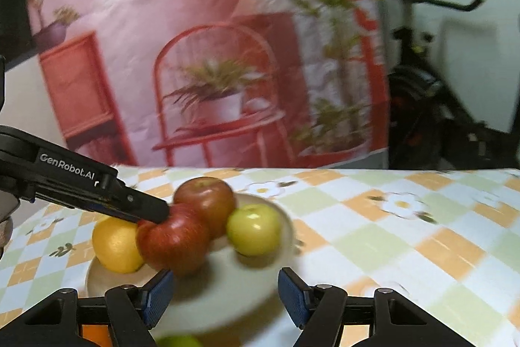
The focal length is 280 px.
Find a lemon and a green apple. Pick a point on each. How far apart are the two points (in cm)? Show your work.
Lemon: at (113, 236), depth ≈ 23.9 cm
Green apple: at (254, 226), depth ≈ 22.7 cm
Gap across the image ≈ 12.6 cm
Depth gap = 23.9 - 22.7 = 1.2 cm
Straight-line distance = √(gap across the image² + depth gap²) = √(12.6² + 1.2²) = 12.7 cm
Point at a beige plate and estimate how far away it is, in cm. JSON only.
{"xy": [231, 285], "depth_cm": 22.0}
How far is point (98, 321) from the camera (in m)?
0.09
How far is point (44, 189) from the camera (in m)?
0.17
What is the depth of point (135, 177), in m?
0.54
